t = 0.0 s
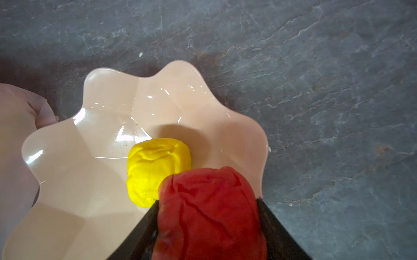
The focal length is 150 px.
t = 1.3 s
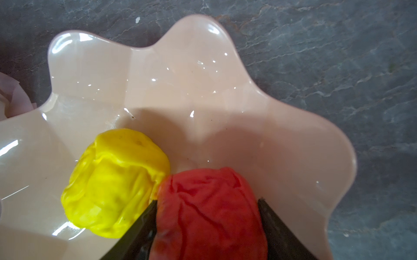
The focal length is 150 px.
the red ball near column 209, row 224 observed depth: 2.6 inches
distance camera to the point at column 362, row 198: 5.0 inches
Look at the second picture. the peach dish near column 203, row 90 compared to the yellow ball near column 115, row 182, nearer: the yellow ball
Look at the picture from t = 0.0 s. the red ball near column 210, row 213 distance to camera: 2.8 inches
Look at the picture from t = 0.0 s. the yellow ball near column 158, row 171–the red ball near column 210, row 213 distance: 2.7 inches
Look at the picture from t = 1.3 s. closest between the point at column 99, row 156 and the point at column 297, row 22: the point at column 99, row 156
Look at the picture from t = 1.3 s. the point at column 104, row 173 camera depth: 3.6 inches
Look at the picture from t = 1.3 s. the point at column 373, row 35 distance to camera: 5.3 inches
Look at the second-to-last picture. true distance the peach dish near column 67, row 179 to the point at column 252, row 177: 8.0 inches
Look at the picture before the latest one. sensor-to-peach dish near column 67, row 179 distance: 6.5 inches
